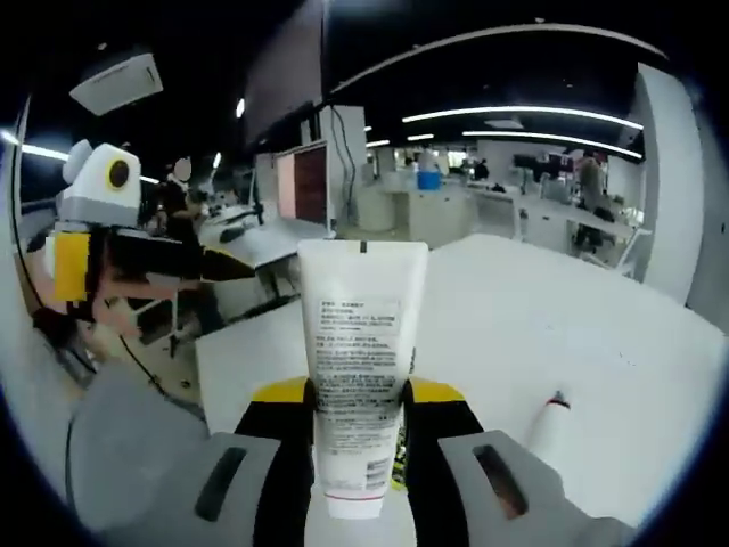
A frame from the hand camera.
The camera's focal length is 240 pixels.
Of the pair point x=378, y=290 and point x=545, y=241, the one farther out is point x=545, y=241.
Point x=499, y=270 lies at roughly 65.3 cm from the camera.
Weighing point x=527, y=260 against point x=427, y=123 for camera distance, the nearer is point x=527, y=260.
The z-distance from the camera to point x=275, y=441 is 5.6 cm.
